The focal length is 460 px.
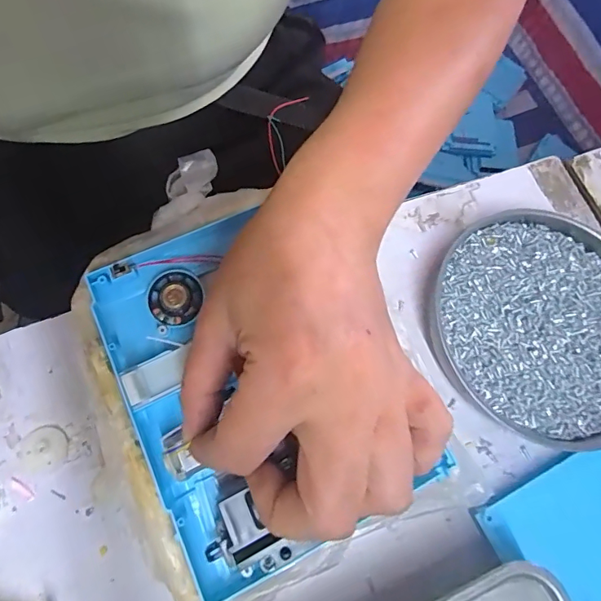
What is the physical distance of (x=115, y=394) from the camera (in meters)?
0.225

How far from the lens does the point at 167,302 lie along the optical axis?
0.775ft

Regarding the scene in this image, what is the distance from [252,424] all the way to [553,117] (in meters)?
1.284

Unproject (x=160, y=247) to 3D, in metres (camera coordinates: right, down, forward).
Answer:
(-0.078, -0.030, 0.246)

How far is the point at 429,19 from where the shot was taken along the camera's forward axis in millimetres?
237

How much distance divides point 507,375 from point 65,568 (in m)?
0.259

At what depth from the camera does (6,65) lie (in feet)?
0.599

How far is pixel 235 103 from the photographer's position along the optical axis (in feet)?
1.157

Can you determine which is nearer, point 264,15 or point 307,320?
point 307,320

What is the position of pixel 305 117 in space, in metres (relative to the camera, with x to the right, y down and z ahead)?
(0.003, -0.159, 0.377)

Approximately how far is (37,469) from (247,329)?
0.546 ft

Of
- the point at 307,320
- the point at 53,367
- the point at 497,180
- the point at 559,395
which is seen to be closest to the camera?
the point at 307,320

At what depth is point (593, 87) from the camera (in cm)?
102.6

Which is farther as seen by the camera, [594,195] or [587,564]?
[594,195]

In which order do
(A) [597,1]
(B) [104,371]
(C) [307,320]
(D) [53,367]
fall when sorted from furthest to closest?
(A) [597,1], (D) [53,367], (B) [104,371], (C) [307,320]

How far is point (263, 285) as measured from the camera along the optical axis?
169 millimetres

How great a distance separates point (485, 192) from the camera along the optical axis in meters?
0.324

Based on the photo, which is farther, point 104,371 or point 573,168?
point 573,168

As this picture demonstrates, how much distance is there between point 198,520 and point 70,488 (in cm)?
7.8

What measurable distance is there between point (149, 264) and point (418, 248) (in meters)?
0.171

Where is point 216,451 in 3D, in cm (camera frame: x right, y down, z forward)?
(-3.2, 5.4, 17.8)

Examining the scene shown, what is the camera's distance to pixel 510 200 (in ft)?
1.066

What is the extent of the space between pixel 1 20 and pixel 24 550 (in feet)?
0.830
